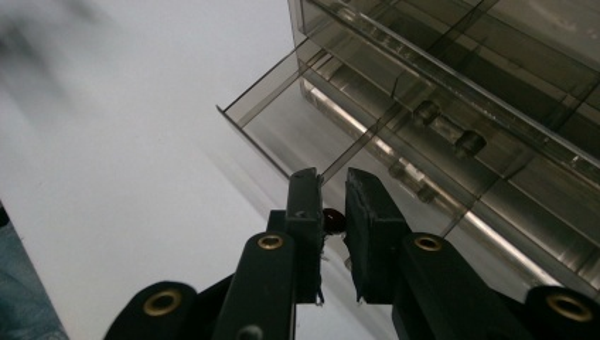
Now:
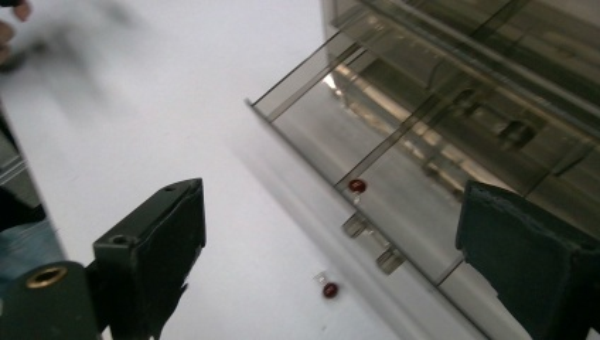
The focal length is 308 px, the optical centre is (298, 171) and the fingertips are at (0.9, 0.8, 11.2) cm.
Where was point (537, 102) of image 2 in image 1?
[486, 115]
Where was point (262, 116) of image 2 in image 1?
[233, 122]
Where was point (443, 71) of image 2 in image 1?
[404, 81]
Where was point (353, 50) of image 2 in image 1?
[320, 55]
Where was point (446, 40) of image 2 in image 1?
[405, 53]
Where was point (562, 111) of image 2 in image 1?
[507, 124]
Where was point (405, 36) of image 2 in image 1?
[367, 46]
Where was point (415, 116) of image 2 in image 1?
[380, 123]
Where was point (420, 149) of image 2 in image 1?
[387, 152]
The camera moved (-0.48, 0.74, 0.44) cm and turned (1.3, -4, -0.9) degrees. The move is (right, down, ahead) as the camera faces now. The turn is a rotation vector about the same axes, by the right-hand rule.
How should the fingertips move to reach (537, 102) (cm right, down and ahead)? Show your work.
Same point in image 1: (486, 115)
Lens distortion: small
With the camera's turn undone = (486, 115) rotated by (-1.3, 4, 0.9) degrees = (517, 123)
Disparity in y = 123 - 102 = 21 px
Pixels from centre = 123 - 171 = -48 px
Depth = (focal length × move down - pixels from centre × move ahead) / disparity = (308 × 0.74 - (-48) × 0.44) / 21 = (227.92 - (-21.12)) / 21 = 249.04 / 21 = 11.9 cm
Right of the camera = (x - centre x) × depth / focal length = (537 - 298) × 11.9 / 308 = 9.2 cm
Down from the camera = (y - centre y) × depth / focal length = (102 - 171) × 11.9 / 308 = -2.7 cm
Offset = (right, down, depth) - fingertips = (9.2, -2.7, 11.9) - (0.9, 0.8, 11.2) = (8.3, -3.5, 0.7) cm
Between the fingers? no
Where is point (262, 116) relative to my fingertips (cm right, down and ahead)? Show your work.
Same point in image 1: (233, 122)
Lens distortion: small
With the camera's turn undone = (233, 122) rotated by (-1.3, 4, 0.9) degrees = (256, 129)
Disparity in y = 129 - 116 = 13 px
Pixels from centre = 129 - 171 = -42 px
Depth = (focal length × move down - pixels from centre × move ahead) / disparity = (308 × 0.74 - (-42) × 0.44) / 13 = (227.92 - (-18.48)) / 13 = 246.4 / 13 = 19.0 cm
Right of the camera = (x - centre x) × depth / focal length = (262 - 298) × 19.0 / 308 = -2.2 cm
Down from the camera = (y - centre y) × depth / focal length = (116 - 171) × 19.0 / 308 = -3.4 cm
Offset = (right, down, depth) - fingertips = (-2.2, -3.4, 19.0) - (0.9, 0.8, 11.2) = (-3.1, -4.2, 7.8) cm
Between the fingers? no
